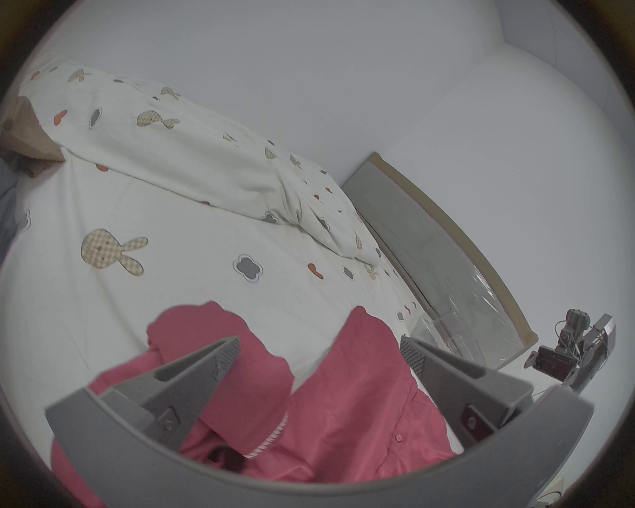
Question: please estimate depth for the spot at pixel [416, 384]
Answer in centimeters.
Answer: 28.5 cm

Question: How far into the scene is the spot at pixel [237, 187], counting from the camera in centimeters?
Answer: 30.3 cm

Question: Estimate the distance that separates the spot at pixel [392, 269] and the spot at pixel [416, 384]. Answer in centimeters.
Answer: 60.7 cm

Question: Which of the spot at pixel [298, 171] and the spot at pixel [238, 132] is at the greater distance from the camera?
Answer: the spot at pixel [298, 171]

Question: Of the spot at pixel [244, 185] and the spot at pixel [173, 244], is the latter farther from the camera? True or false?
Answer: false

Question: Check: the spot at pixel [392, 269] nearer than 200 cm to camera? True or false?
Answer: true

